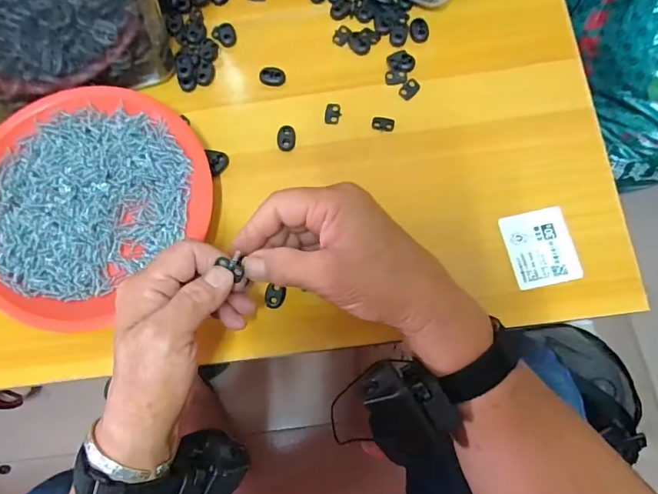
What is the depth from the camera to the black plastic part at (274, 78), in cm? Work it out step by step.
Edges: (259, 76), (286, 76)
True size across the line of sight: about 2.3 cm
Size in the image = 286 - 259 = 27 px
Focal length: about 430 px
Distance = focal length * true size / size in the image = 430 * 2.3 / 27 = 36.6 cm
